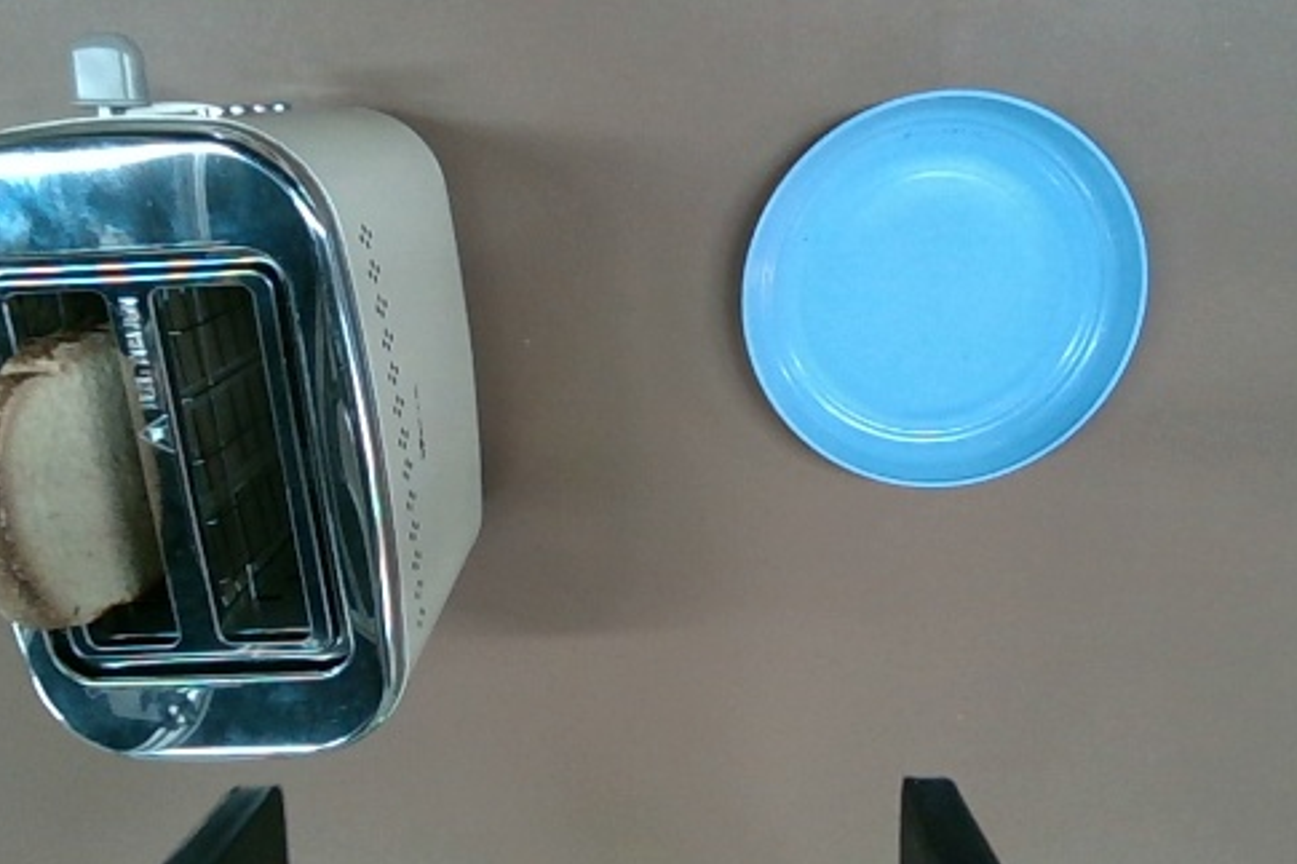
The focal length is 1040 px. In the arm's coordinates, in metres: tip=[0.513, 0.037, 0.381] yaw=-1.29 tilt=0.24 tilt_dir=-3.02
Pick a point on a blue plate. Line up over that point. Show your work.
Blue plate: at (945, 263)
Going straight down, the gripper lands at: (673, 287)
Offset right in the picture ≈ 0.138 m
Offset up in the picture ≈ 0.011 m
Picture right, in the arm's axes = (cos(yaw), sin(yaw)) = (cos(-1.29), sin(-1.29)) = (0.277, -0.961)
Picture up, in the arm's axes = (-sin(yaw), cos(yaw)) = (0.961, 0.277)
Move = offset right · picture right + offset up · picture up = 0.138 · (0.277, -0.961) + 0.011 · (0.961, 0.277) = (0.049, -0.130) m
Target = tip + move = (0.513, 0.037) + (0.049, -0.130) = (0.562, -0.093) m
Distance to move = √(0.049² + (-0.130)²) = 0.139 m
Already lined up (within 0.02 m)? 0.139 ≥ 0.02, so no
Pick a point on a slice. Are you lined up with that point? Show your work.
Slice: at (44, 458)
Going straight down, the gripper lands at: (673, 287)
Offset right in the picture ≈ -0.206 m
Offset up in the picture ≈ -0.010 m
Picture right, in the arm's axes = (cos(yaw), sin(yaw)) = (cos(-1.29), sin(-1.29)) = (0.277, -0.961)
Picture up, in the arm's axes = (-sin(yaw), cos(yaw)) = (0.961, 0.277)
Move = offset right · picture right + offset up · picture up = -0.206 · (0.277, -0.961) + (-0.010) · (0.961, 0.277) = (-0.067, 0.195) m
Target = tip + move = (0.513, 0.037) + (-0.067, 0.195) = (0.446, 0.232) m
Distance to move = √((-0.067)² + 0.195²) = 0.206 m
Lined up (within 0.02 m)? 0.206 ≥ 0.02, so no
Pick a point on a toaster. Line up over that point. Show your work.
Toaster: at (263, 250)
Going straight down, the gripper lands at: (673, 287)
Offset right in the picture ≈ -0.131 m
Offset up in the picture ≈ 0.054 m
Picture right, in the arm's axes = (cos(yaw), sin(yaw)) = (cos(-1.29), sin(-1.29)) = (0.277, -0.961)
Picture up, in the arm's axes = (-sin(yaw), cos(yaw)) = (0.961, 0.277)
Move = offset right · picture right + offset up · picture up = -0.131 · (0.277, -0.961) + 0.054 · (0.961, 0.277) = (0.016, 0.141) m
Target = tip + move = (0.513, 0.037) + (0.016, 0.141) = (0.529, 0.178) m
Distance to move = √(0.016² + 0.141²) = 0.142 m
Already lined up (within 0.02 m)? 0.142 ≥ 0.02, so no
